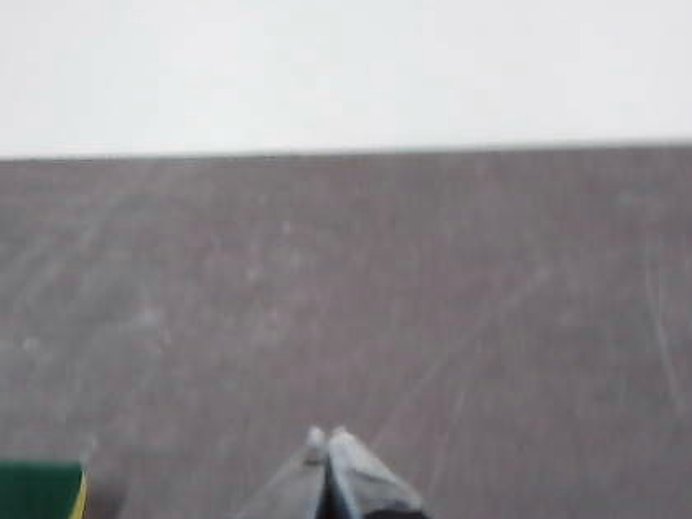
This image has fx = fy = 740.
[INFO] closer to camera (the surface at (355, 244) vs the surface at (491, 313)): surface at (491, 313)
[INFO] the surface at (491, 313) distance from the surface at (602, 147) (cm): 36
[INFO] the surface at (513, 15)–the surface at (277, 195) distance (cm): 28
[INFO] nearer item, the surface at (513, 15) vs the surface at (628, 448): surface at (628, 448)
